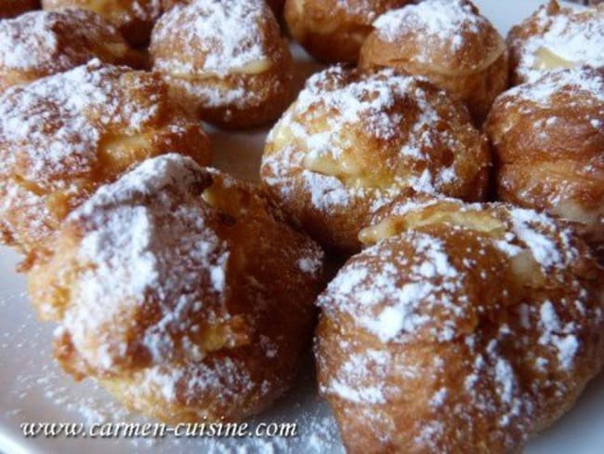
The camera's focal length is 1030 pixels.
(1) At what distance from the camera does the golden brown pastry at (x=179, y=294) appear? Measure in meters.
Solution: The golden brown pastry at (x=179, y=294) sits 0.177 metres from the camera.
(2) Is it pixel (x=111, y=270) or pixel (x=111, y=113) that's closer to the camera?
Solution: Weighing pixel (x=111, y=270) against pixel (x=111, y=113) for camera distance, the nearer is pixel (x=111, y=270).
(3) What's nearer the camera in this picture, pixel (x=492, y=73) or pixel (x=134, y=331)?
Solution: In the comparison between pixel (x=492, y=73) and pixel (x=134, y=331), the closer to the camera is pixel (x=134, y=331).
